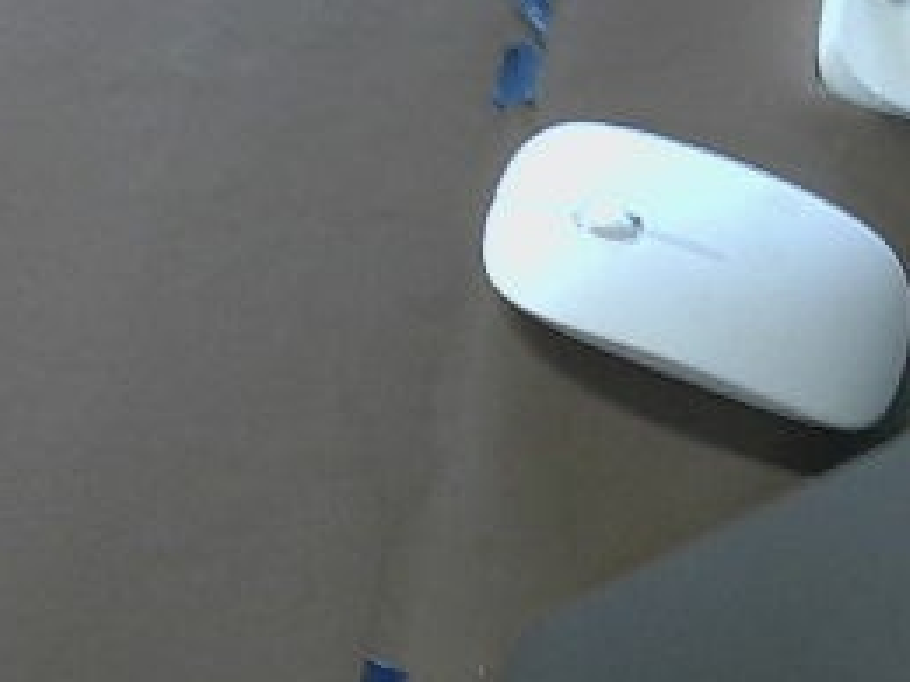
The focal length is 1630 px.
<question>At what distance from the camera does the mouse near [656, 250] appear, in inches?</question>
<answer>Approximately 15.4 inches</answer>
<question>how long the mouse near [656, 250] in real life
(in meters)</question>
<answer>Approximately 0.111 meters</answer>
